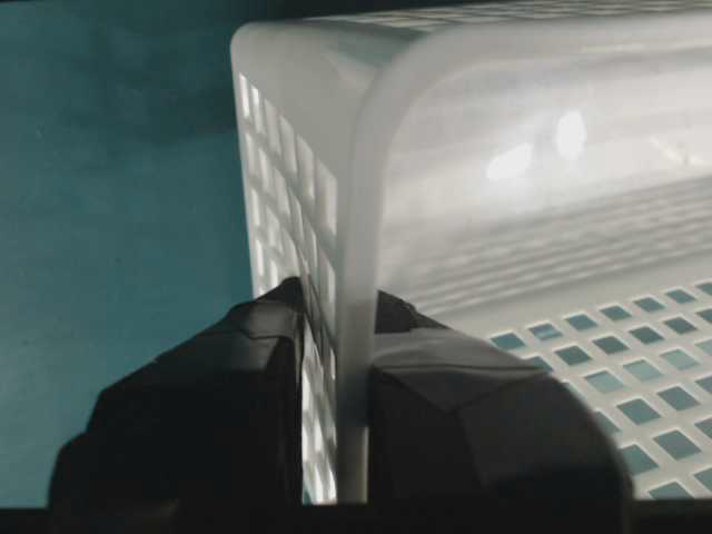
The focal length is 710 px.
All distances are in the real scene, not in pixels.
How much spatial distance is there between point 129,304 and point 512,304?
0.448 ft

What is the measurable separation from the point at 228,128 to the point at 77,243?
58mm

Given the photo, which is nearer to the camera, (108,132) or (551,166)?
(108,132)

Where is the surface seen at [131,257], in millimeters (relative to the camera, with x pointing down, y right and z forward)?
(-2, -67, 225)

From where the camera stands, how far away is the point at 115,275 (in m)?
0.23

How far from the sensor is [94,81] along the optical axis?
20.0 cm

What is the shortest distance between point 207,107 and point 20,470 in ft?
0.45

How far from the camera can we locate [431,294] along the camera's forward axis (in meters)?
0.26

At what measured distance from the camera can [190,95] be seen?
211 mm

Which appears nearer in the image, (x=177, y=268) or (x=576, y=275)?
(x=177, y=268)

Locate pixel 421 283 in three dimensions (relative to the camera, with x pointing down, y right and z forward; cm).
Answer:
(0.8, 2.8, 25.7)

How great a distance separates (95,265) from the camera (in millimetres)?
221

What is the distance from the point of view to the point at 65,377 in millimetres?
232

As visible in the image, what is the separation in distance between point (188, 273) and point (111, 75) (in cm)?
6.8

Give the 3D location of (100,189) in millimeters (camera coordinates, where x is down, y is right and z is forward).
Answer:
(-22, -73, 212)

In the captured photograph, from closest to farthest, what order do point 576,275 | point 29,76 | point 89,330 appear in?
point 29,76 < point 89,330 < point 576,275

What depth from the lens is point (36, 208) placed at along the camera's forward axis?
0.21 metres

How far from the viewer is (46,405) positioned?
23.3cm

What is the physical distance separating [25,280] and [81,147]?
0.148ft

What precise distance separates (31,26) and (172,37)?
3.7 centimetres

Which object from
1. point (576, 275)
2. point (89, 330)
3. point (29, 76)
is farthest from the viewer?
point (576, 275)

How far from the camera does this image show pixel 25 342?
0.728ft

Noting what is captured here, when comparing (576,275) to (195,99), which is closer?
(195,99)
